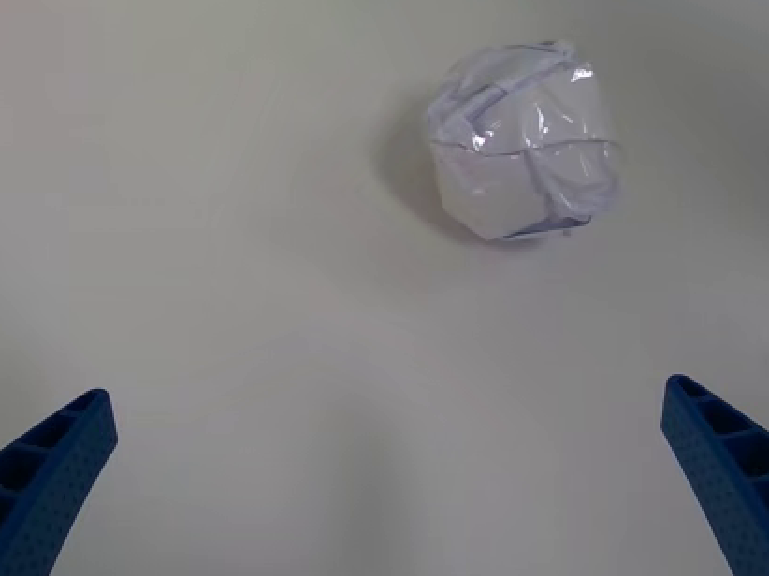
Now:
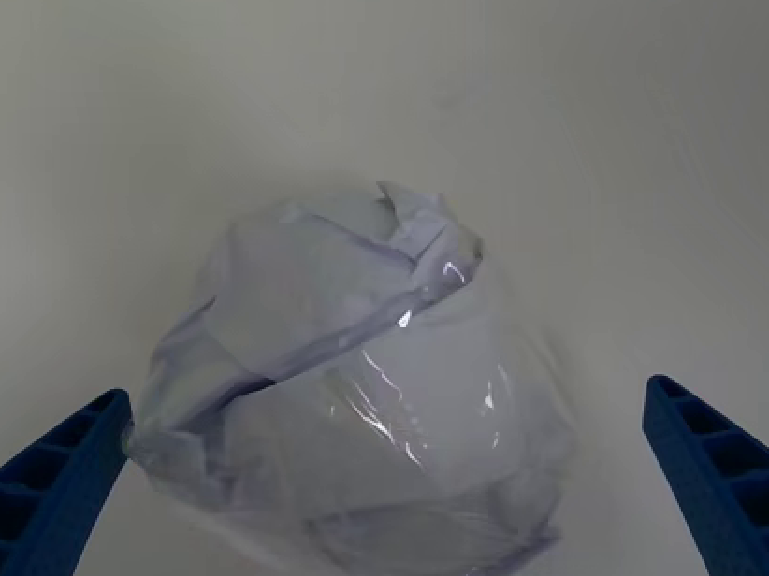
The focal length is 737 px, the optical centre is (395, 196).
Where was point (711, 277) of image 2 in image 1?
[668, 152]
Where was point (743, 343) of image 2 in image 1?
[688, 183]
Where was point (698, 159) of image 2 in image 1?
[655, 97]
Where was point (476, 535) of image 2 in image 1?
[594, 169]
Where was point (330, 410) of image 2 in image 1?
[536, 102]
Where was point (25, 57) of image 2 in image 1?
[296, 14]
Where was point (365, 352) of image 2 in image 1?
[552, 78]
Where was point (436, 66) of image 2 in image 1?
[516, 41]
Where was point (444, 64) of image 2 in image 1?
[520, 40]
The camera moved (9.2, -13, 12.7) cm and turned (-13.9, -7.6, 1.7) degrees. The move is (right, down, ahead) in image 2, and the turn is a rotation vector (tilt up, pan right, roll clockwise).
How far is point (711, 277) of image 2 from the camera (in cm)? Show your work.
Match in image 1: (668, 152)
Lens distortion: small
Corrected for the turn = (668, 152) rotated by (13.9, 7.6, -1.7) degrees = (799, -54)
Disparity in y = -54 - 277 = -331 px
Pixels from centre = -54 - 196 = -250 px
Depth = (focal length * move down - pixels from centre * move ahead) / disparity = (737 * (-13) - (-250) * 12.7) / (-331) = (-9581 - (-3175)) / (-331) = -6406 / (-331) = 19.4 cm
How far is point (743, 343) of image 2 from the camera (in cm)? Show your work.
Match in image 1: (688, 183)
Lens distortion: small
Corrected for the turn = (688, 183) rotated by (13.9, 7.6, -1.7) degrees = (819, -19)
Disparity in y = -19 - 343 = -362 px
Pixels from centre = -19 - 196 = -215 px
Depth = (focal length * move down - pixels from centre * move ahead) / disparity = (737 * (-13) - (-215) * 12.7) / (-362) = (-9581 - (-2730.5)) / (-362) = -6850.5 / (-362) = 18.9 cm
